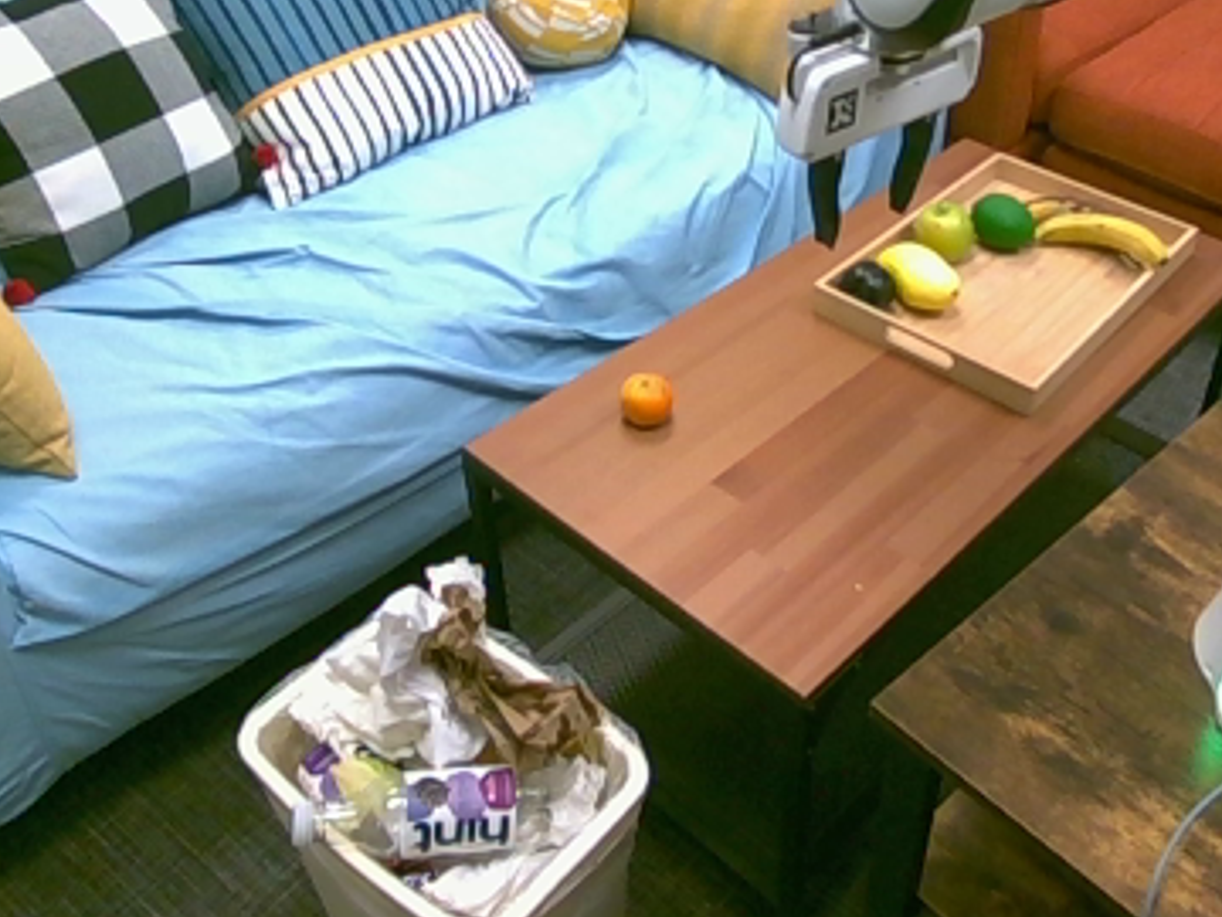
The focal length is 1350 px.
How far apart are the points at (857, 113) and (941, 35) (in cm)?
17.6
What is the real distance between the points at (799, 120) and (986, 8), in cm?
17.9
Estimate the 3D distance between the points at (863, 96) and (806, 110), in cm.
6.0
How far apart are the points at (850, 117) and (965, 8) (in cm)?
19.1
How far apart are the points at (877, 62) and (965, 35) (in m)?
0.093
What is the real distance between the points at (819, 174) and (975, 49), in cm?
16.7
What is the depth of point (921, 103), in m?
1.091
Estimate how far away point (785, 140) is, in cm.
102.7
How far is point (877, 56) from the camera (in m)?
1.025
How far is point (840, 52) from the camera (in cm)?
101.5
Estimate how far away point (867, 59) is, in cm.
101.9
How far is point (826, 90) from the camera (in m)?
1.002
